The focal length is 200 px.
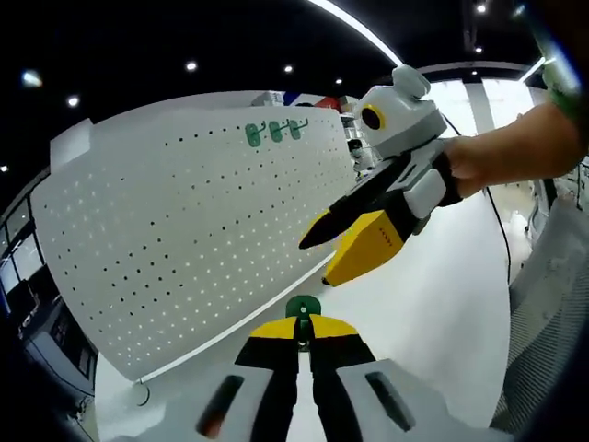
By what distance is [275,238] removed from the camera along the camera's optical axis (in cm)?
36.4

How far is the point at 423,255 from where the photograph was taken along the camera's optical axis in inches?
14.35

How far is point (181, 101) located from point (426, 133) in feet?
10.388

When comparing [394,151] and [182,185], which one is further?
[182,185]

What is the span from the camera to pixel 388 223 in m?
0.098

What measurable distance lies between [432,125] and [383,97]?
0.046 metres

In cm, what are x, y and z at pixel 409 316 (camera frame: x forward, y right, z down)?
(23.7, 16.8, 13.7)

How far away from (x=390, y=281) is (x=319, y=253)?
17.9 centimetres

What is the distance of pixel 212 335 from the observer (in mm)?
280

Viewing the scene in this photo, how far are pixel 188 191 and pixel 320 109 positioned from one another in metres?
0.371

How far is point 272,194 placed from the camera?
0.353 metres

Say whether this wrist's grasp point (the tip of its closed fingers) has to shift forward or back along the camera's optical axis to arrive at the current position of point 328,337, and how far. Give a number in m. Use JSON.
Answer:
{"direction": "back", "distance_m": 0.048}

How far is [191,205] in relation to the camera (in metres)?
0.256

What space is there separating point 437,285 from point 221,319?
386 millimetres

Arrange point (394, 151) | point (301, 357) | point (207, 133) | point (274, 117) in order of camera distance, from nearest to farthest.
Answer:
1. point (394, 151)
2. point (301, 357)
3. point (207, 133)
4. point (274, 117)

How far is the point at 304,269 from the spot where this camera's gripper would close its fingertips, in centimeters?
29.9

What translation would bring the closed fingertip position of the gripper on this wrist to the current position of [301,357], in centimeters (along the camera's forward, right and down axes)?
(10.5, 0.6, 13.6)

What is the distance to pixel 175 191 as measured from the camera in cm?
23.6

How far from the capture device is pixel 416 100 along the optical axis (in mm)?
117

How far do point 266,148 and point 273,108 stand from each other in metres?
0.093

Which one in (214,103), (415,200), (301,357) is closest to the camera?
(415,200)

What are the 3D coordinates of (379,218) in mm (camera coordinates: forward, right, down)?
(97, 43, -4)

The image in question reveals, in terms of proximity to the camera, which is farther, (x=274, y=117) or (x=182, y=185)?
(x=274, y=117)

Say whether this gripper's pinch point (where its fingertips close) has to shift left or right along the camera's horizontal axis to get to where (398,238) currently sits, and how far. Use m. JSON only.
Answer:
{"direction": "right", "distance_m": 0.058}

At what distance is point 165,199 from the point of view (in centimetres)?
22.7

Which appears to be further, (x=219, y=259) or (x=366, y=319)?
(x=219, y=259)

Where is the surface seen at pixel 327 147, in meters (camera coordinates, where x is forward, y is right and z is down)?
(0.447, 0.068, -0.190)
